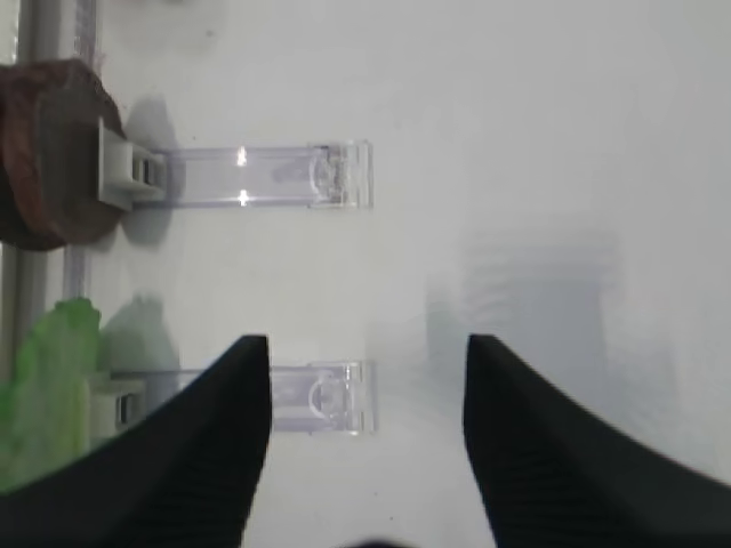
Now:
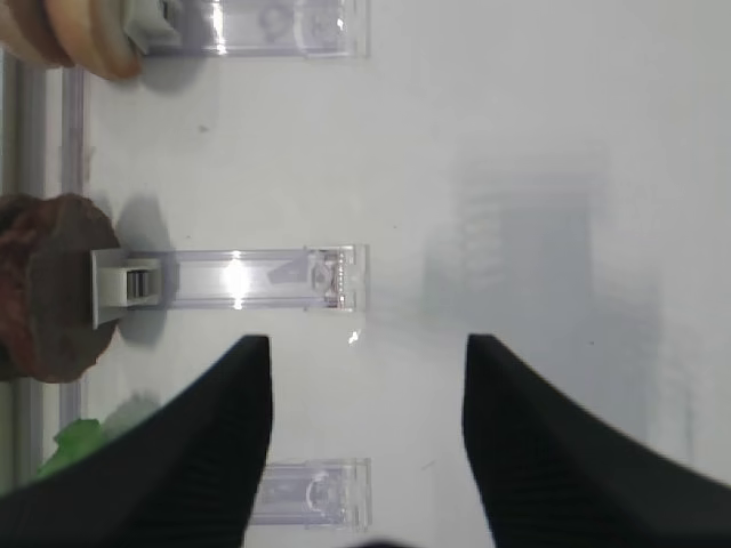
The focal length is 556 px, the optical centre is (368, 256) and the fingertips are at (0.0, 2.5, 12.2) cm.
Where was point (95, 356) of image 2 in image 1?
[99, 233]
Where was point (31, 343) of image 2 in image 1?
[36, 181]
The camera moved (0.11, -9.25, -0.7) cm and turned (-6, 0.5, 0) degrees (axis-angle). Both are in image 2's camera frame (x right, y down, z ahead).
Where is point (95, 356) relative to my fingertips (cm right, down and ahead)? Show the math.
Match in image 1: (99, 233)
Lens distortion: small
Without the rotation = (99, 233) rotated by (6, -0.5, 0) degrees = (90, 174)
Parallax in y = 174 − 356 = -182 px
Pixels from centre = 174 − 256 = -82 px
Depth = (focal length × move down − pixels from centre × move ahead) / parallax = (556 × (-9.25) − (-82) × (-0.7)) / (-182) = (-5143 − 57.4) / (-182) = -5200.4 / (-182) = 28.6 cm
Right of the camera = (x − centre x) × depth / focal length = (95 − 368) × 28.6 / 556 = -14.0 cm
Down from the camera = (y − centre y) × depth / focal length = (356 − 256) × 28.6 / 556 = 5.1 cm
From the fingertips = (right, down, depth) − fingertips = (-14.0, 5.1, 28.6) − (0.0, 2.5, 12.2) = (-14.0, 2.6, 16.4) cm
If I closed now, would that point be between the fingertips? no
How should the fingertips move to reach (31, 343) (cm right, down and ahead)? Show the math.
Match in image 1: (36, 181)
Lens distortion: small
Without the rotation = (36, 181) rotated by (6, -0.5, 0) degrees = (23, 120)
Parallax in y = 120 − 343 = -223 px
Pixels from centre = 120 − 256 = -136 px
Depth = (focal length × move down − pixels from centre × move ahead) / parallax = (556 × (-9.25) − (-136) × (-0.7)) / (-223) = (-5143 − 95.2) / (-223) = -5238.2 / (-223) = 23.5 cm
Right of the camera ≈ -14.1 cm
Down from the camera ≈ 3.6 cm
From the fingertips = (right, down, depth) − fingertips = (-14.1, 3.6, 23.5) − (0.0, 2.5, 12.2) = (-14.1, 1.1, 11.3) cm
If I closed now, would that point be between the fingertips? no
